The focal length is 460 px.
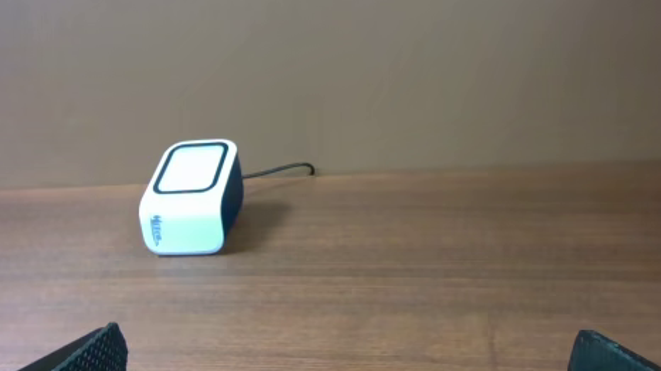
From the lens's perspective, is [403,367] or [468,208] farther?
[468,208]

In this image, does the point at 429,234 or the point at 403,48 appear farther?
the point at 403,48

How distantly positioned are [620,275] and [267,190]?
0.415 m

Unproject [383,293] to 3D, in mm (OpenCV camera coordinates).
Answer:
(47, 94, 399)

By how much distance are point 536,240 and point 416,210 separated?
0.445 feet

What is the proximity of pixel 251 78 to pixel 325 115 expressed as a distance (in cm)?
10.7

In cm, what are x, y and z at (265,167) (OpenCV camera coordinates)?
(-9.1, -2.5, 65.8)

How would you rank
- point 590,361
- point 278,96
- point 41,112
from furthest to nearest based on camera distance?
1. point 41,112
2. point 278,96
3. point 590,361

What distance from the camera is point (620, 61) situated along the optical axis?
0.532 metres

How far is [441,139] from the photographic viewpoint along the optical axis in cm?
60.4

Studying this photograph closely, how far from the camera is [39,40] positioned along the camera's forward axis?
0.616m

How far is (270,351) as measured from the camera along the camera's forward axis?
1.154 ft

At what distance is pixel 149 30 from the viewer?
0.592 meters

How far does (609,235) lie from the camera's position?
43.9 centimetres

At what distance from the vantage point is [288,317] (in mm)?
385

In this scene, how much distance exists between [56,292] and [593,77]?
641mm

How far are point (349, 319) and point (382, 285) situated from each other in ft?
0.167

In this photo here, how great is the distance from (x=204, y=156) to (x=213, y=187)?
5.7 cm

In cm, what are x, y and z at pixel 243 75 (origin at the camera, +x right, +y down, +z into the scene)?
(-11.3, -14.3, 60.2)

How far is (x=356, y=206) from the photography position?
55.1 cm

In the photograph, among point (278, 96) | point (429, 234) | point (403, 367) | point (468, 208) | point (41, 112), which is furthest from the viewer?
point (41, 112)

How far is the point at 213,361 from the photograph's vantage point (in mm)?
350

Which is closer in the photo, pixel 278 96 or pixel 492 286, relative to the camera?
pixel 492 286
